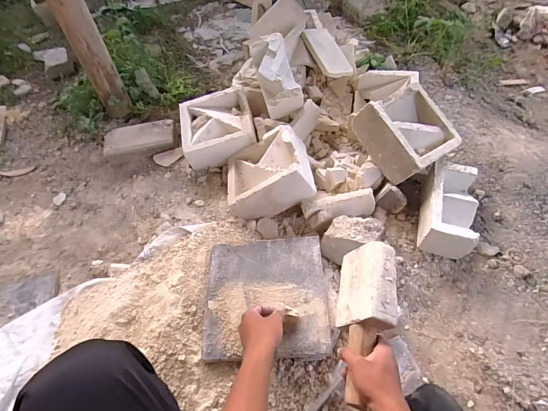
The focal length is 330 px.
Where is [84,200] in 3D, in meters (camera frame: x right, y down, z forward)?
(-0.549, -0.014, 0.959)

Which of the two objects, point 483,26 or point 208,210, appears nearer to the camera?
point 208,210

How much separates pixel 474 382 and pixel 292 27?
104.8cm

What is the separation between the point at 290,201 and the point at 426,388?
1.527 feet

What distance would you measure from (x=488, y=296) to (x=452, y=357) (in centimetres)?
16.3

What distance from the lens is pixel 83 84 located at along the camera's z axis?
1108 mm

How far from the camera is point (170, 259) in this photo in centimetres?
77.2

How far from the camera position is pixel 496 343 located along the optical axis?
0.650 metres

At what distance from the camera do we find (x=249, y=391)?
0.413 metres

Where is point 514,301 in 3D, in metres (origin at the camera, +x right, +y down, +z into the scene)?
(0.502, 0.200, 0.692)

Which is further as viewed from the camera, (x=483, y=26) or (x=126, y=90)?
(x=483, y=26)

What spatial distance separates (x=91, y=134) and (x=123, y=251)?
0.475 metres

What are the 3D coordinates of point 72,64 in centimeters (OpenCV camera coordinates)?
(-84.3, -58.9, 138.8)

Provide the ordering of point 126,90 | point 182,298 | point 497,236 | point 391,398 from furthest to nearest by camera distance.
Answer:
point 126,90, point 497,236, point 182,298, point 391,398

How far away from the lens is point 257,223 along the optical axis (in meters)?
0.821

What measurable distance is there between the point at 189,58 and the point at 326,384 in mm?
1269

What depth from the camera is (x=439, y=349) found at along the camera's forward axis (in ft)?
2.157

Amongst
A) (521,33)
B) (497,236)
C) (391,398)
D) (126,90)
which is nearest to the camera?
(391,398)

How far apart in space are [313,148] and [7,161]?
3.293 feet

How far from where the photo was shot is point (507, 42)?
1.542 meters

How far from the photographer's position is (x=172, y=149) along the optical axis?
0.999 m

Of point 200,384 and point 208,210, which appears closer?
point 200,384

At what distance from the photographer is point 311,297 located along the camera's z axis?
26.10 inches
